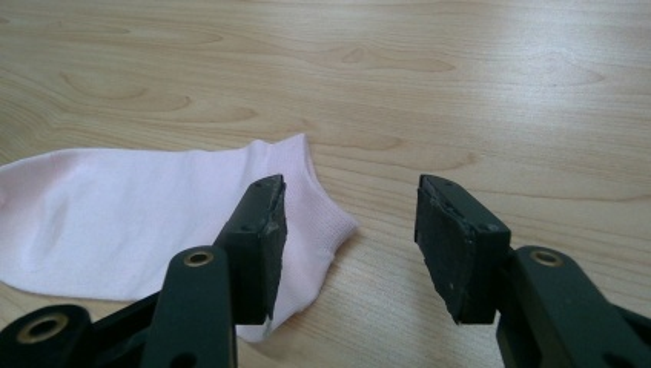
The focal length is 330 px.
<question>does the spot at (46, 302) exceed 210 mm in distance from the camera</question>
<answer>no</answer>
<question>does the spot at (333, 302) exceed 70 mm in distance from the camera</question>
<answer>yes</answer>
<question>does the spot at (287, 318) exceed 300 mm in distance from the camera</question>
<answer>no</answer>
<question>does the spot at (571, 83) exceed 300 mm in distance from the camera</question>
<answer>no</answer>
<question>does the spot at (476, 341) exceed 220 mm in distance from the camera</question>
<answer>no</answer>
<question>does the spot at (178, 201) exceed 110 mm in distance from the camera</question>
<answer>yes</answer>
